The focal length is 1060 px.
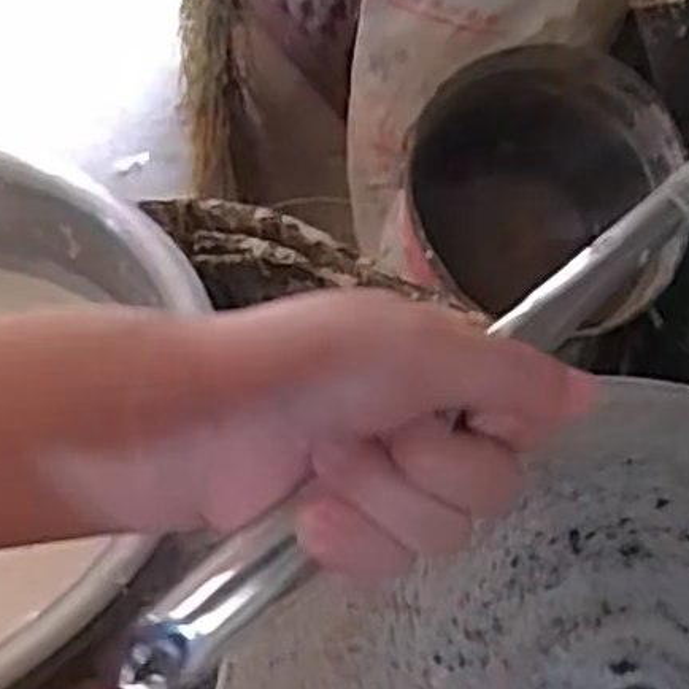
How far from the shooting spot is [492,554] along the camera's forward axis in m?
0.51

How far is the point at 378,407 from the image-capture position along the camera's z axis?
26.2 cm

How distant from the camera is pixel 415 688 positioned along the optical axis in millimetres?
475

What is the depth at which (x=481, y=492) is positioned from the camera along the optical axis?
275mm

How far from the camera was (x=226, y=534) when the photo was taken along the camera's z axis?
0.906ft

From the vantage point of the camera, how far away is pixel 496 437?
28.1cm

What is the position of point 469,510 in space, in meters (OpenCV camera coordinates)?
(0.033, 0.044, 0.275)

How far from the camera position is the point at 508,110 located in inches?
46.42

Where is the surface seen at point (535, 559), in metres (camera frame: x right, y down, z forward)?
(0.095, 0.106, 0.507)

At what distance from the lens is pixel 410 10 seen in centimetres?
140.1

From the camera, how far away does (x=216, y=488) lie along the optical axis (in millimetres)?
272

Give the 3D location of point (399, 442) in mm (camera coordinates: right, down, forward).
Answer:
(14, 25, 269)
